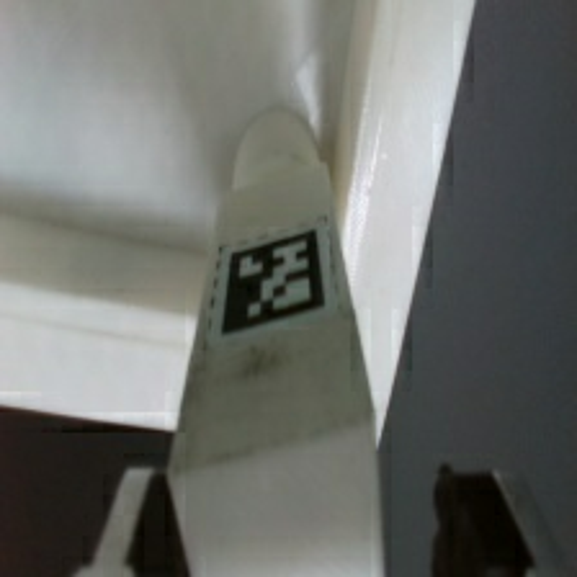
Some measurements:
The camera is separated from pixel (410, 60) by 11.6 cm.
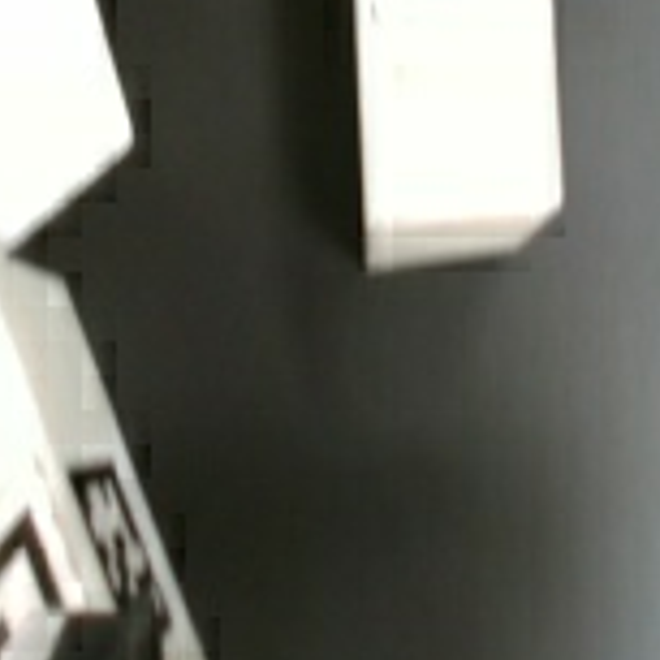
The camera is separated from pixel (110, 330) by 13.7 cm.
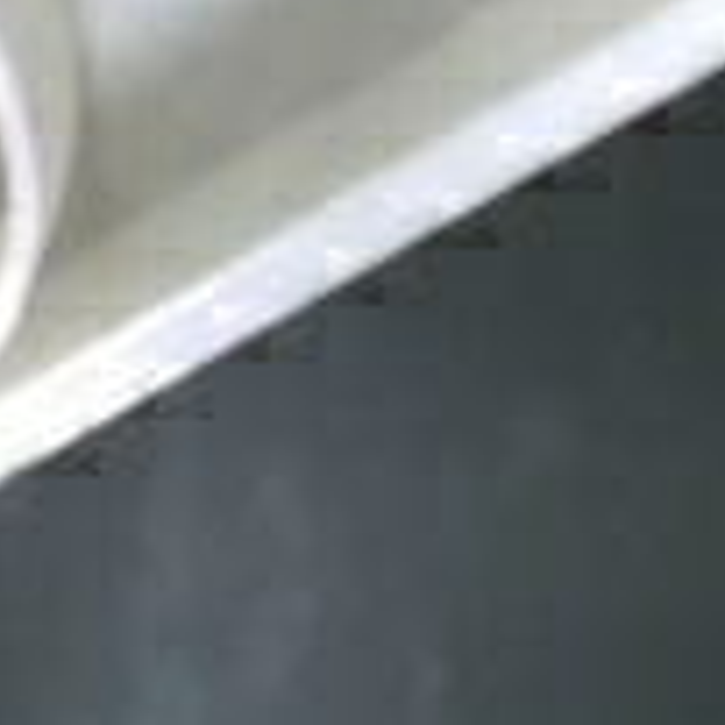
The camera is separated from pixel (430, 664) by 19.3 cm.
